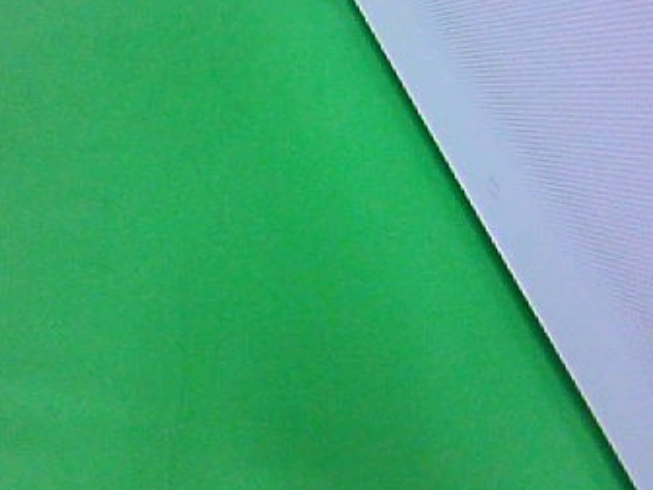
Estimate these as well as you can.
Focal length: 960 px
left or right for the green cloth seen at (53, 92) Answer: Left.
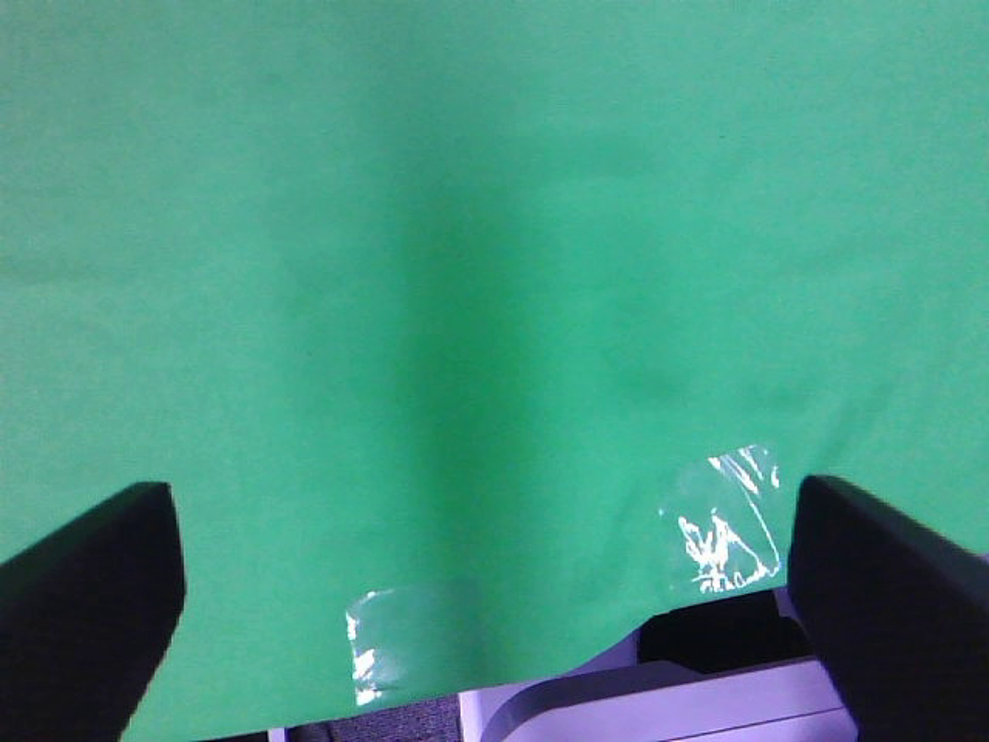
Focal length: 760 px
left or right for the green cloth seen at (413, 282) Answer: Left.
